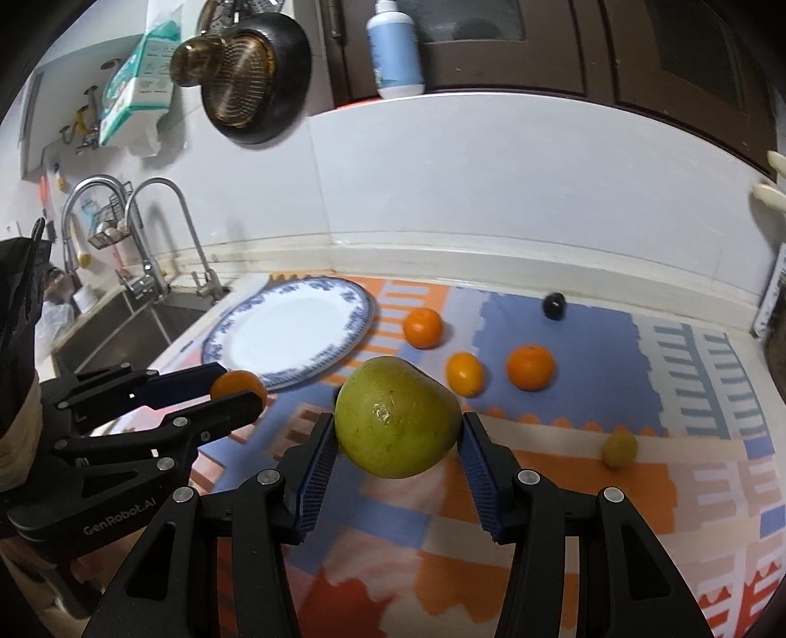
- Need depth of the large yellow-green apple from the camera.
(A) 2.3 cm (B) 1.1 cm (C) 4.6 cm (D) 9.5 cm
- D
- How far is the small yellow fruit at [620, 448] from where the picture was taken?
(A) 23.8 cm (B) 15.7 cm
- B
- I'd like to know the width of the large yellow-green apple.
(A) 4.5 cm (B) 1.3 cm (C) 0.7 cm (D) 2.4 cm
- A
